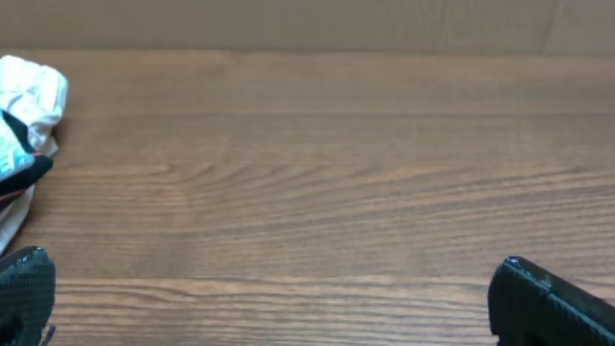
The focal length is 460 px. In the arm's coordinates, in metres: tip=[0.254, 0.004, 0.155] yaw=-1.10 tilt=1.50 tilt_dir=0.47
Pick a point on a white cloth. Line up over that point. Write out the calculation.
White cloth: at (26, 87)
Going straight down, the gripper lands: below the picture
Gap right in the picture ≈ -0.208 m
Gap up in the picture ≈ 0.277 m
Picture right, in the arm's axes = (cos(yaw), sin(yaw)) = (cos(-1.10), sin(-1.10)) = (0.454, -0.891)
Picture up, in the arm's axes = (-sin(yaw), cos(yaw)) = (0.891, 0.454)
Move = gap right × picture right + gap up × picture up = -0.208 × (0.454, -0.891) + 0.277 × (0.891, 0.454) = (0.152, 0.311) m
Goal = tip + move = (0.254, 0.004) + (0.152, 0.311) = (0.406, 0.315) m
Distance to move = √(0.152² + 0.311²) = 0.346 m
Lined up to begin with (within 0.02 m)? 0.346 ≥ 0.02, so no
